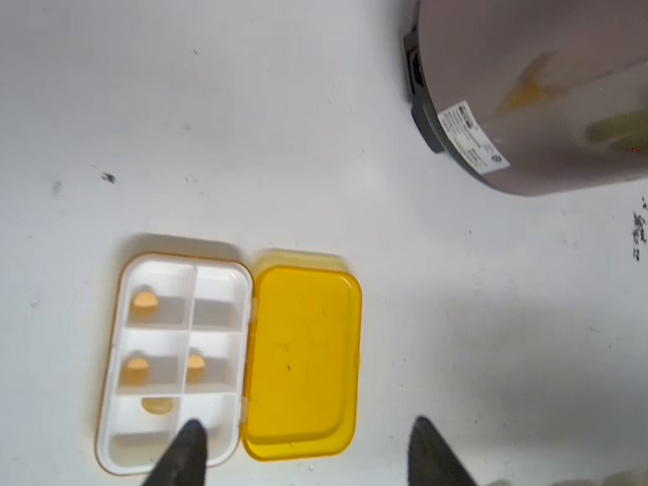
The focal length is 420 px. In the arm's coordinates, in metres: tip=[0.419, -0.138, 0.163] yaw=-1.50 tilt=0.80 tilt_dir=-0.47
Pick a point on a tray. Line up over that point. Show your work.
Tray: pixel (177, 365)
Spot straight below the gripper: (179, 354)
Offset right in the image ≈ 0.000 m
Offset up in the image ≈ -0.005 m
Image right, in the arm's axes = (cos(yaw), sin(yaw)) = (cos(-1.50), sin(-1.50)) = (0.071, -0.997)
Image up, in the arm's axes = (-sin(yaw), cos(yaw)) = (0.997, 0.071)
Move = offset right × image right + offset up × image up = 0.000 × (0.071, -0.997) + (-0.005) × (0.997, 0.071) = (-0.005, 0.000) m
Target = tip + move = (0.419, -0.138) + (-0.005, 0.000) = (0.414, -0.138) m
Distance to move = √((-0.005)² + 0.000²) = 0.005 m
Lined up already (within 0.02 m)? 0.005 < 0.02, so yes
